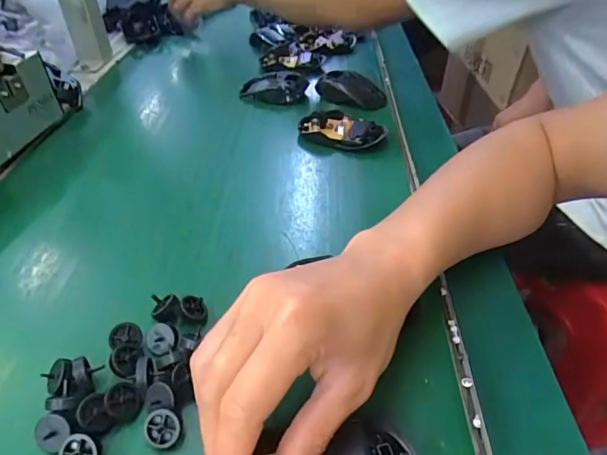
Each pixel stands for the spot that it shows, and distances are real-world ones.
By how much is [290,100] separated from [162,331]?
1.197ft

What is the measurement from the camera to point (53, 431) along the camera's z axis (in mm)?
226

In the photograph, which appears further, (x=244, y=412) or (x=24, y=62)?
(x=24, y=62)

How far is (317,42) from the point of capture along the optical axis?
692 millimetres

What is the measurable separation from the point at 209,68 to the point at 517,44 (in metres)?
0.635

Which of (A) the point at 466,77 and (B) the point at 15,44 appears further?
(A) the point at 466,77

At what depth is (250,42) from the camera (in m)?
0.731

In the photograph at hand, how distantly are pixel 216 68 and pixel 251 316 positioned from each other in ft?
2.120

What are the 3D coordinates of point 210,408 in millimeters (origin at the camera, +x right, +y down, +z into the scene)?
(-40, 78, 186)

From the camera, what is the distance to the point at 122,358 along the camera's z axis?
0.260 meters

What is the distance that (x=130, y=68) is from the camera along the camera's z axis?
753 millimetres

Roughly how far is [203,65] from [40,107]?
33.2 centimetres

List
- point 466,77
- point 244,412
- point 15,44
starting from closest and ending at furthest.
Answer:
1. point 244,412
2. point 15,44
3. point 466,77

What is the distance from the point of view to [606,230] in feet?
1.937

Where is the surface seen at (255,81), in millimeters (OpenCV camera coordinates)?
(-62, -188, 560)

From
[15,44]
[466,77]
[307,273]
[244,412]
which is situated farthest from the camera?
[466,77]

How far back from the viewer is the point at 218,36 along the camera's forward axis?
0.781 metres

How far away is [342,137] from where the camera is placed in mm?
466

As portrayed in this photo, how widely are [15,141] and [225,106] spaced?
0.352 m

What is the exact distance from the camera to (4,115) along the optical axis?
0.437 m

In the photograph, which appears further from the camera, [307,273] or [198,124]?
[198,124]

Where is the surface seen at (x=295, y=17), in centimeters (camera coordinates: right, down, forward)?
(-1.1, -31.6, 65.2)

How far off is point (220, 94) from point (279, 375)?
64.8 cm
